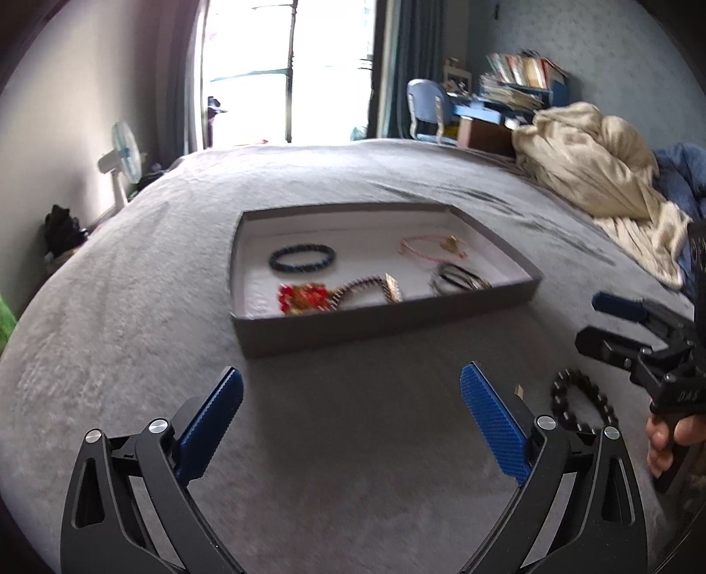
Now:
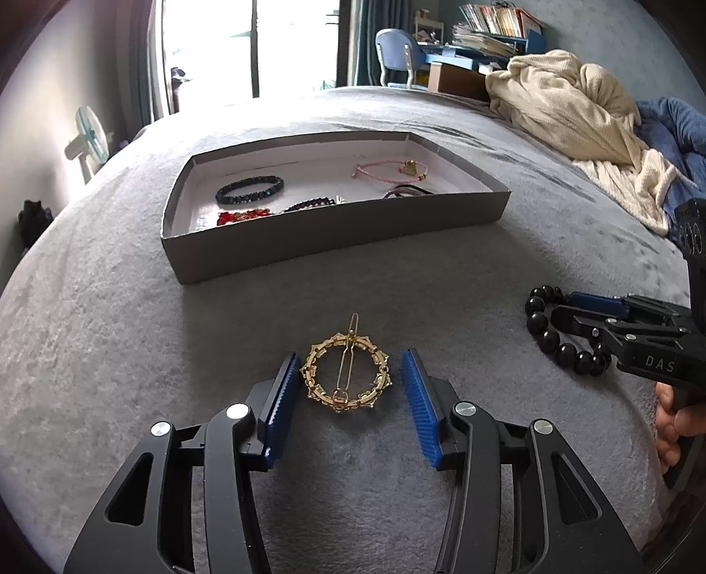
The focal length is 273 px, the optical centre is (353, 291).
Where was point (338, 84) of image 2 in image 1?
[369, 131]
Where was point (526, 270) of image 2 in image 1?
[553, 353]
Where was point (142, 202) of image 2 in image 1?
[187, 250]
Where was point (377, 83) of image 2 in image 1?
[408, 133]
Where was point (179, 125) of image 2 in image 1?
[218, 164]
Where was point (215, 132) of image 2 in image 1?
[256, 179]
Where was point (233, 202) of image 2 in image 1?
[287, 270]
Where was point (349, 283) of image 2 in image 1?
[406, 371]
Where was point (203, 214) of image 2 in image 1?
[257, 279]
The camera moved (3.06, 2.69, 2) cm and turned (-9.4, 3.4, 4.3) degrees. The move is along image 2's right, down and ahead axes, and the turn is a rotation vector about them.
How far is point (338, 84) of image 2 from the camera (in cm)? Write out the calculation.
Same point in image 1: (369, 131)
Lens distortion: too large to triangulate
Depth ≈ 199.4 cm
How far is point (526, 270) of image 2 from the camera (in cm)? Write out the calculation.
Same point in image 1: (553, 353)
Lens distortion: too large to triangulate
Depth ≈ 19.0 cm
